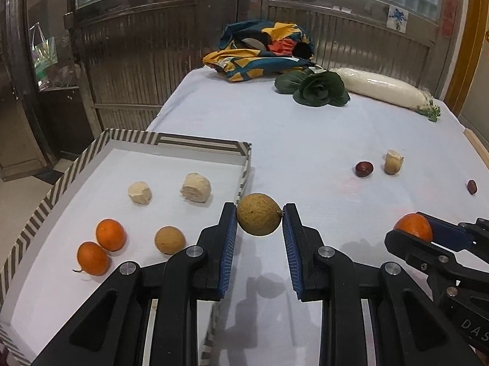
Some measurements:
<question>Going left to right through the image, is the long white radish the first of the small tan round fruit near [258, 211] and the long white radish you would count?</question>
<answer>No</answer>
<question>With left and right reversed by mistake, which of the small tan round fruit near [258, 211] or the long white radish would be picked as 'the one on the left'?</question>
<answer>The long white radish</answer>
